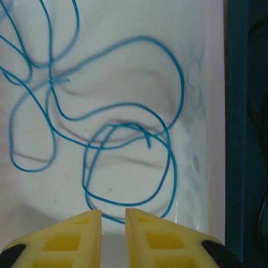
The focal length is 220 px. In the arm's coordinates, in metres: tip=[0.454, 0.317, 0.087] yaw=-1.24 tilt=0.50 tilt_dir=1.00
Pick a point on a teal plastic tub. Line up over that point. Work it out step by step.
Teal plastic tub: at (236, 84)
Where the gripper would land: (140, 182)
Error right in the image ≈ 0.046 m
Error up in the image ≈ 0.053 m
Image right, in the arm's axes = (cos(yaw), sin(yaw)) = (cos(-1.24), sin(-1.24)) = (0.325, -0.946)
Image up, in the arm's axes = (-sin(yaw), cos(yaw)) = (0.946, 0.325)
Move = error right * image right + error up * image up = 0.046 * (0.325, -0.946) + 0.053 * (0.946, 0.325) = (0.065, -0.026) m
Target = tip + move = (0.454, 0.317) + (0.065, -0.026) = (0.519, 0.291) m
Length of the move = sqrt(0.065^2 + (-0.026)^2) = 0.070 m
Already lined up (within 0.02 m)? 0.070 >= 0.02, so no
